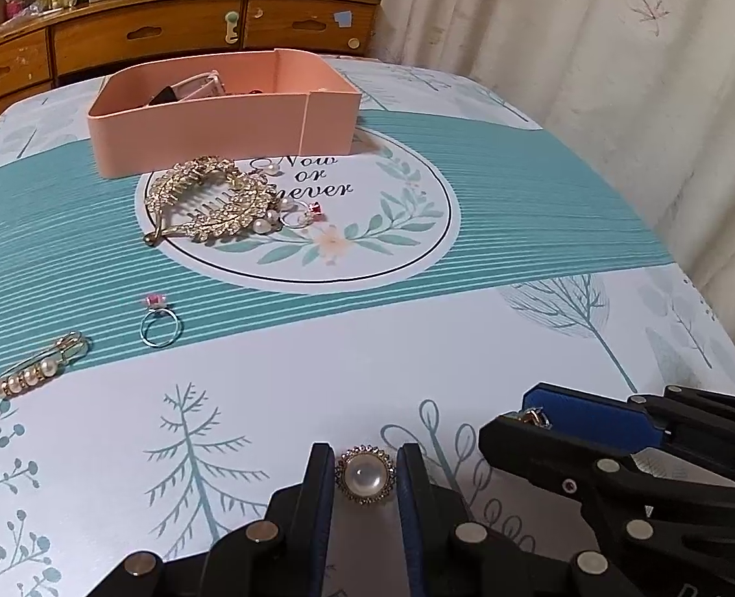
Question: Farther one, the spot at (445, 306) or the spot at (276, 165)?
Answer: spot at (276, 165)

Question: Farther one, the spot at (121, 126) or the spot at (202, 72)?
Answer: spot at (202, 72)

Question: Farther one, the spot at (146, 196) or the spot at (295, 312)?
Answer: spot at (146, 196)

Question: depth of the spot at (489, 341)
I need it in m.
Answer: 0.181

